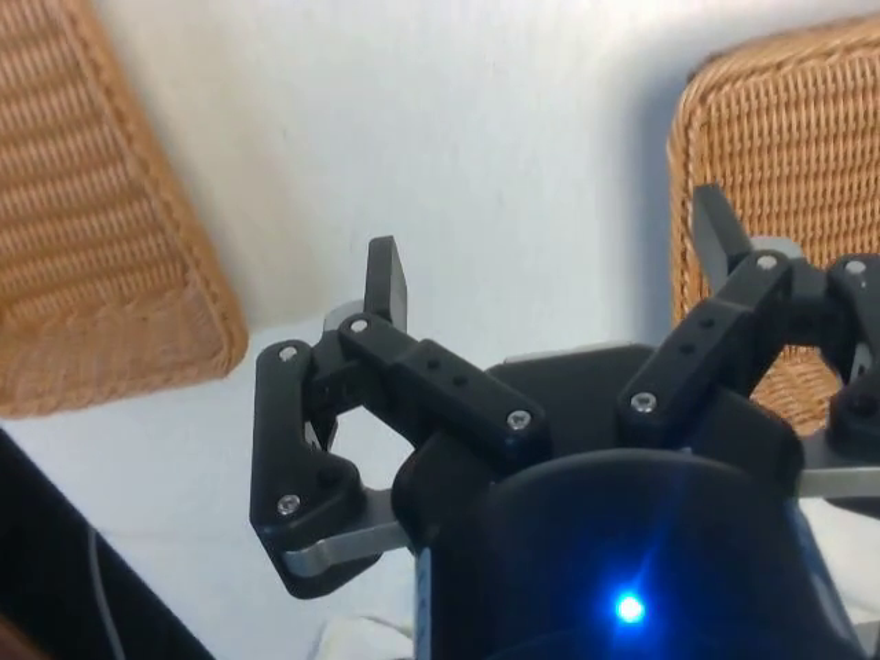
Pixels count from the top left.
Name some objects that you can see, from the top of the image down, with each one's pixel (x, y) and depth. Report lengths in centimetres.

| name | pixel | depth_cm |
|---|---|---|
| brown wicker basket | [788, 125] | 48.7 |
| brown wicker basket | [112, 286] | 53.9 |

